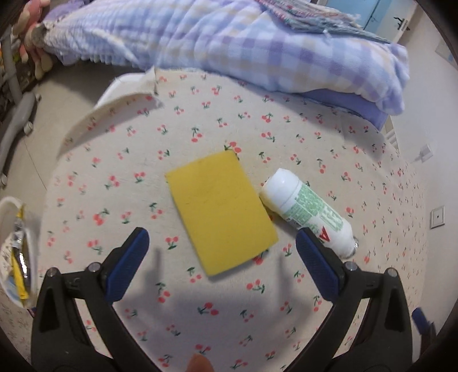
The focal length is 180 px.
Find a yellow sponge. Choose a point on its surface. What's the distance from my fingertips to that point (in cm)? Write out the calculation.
Where the fingertips would meet: pixel (221, 226), depth ~ 13.1 cm
Yellow sponge: pixel (222, 210), depth ~ 12.4 cm
Forward = object depth - fingertip depth = 12.4 - 13.1 = -0.7 cm
Right of the fingertips ~ 0.0 cm
Down from the fingertips ~ -1.3 cm
Straight-line distance = sqrt(forward**2 + right**2 + down**2) = sqrt((-0.7)**2 + 0.0**2 + (-1.3)**2) = 1.5 cm
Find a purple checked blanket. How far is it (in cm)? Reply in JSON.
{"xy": [229, 40], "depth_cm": 18.8}
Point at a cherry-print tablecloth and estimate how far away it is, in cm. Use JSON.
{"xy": [172, 134], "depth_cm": 17.9}
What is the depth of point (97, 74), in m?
0.653
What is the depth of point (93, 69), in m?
0.672
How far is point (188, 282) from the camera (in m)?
0.129
